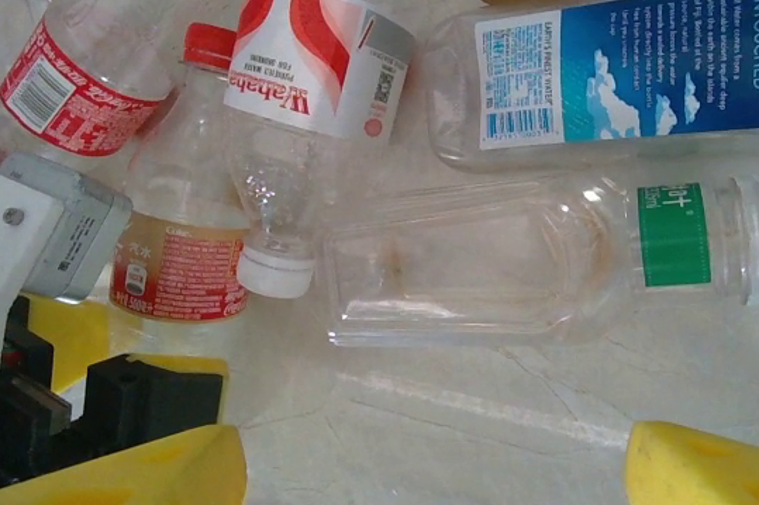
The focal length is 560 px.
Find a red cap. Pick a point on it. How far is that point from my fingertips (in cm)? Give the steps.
Where the fingertips would meet: at (433, 452), depth: about 9.3 cm
Red cap: at (207, 44), depth: about 24.2 cm
Forward = object depth - fingertip depth = 24.2 - 9.3 = 14.9 cm
Right of the fingertips: about -9.7 cm
Down from the fingertips: about -12.3 cm
Total distance = sqrt(forward^2 + right^2 + down^2) = sqrt(14.9^2 + (-9.7)^2 + (-12.3)^2) = 21.6 cm
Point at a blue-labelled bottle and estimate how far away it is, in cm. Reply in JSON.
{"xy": [745, 58], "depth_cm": 14.6}
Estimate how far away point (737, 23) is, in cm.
14.6
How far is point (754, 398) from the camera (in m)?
0.202
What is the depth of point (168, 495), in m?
0.068
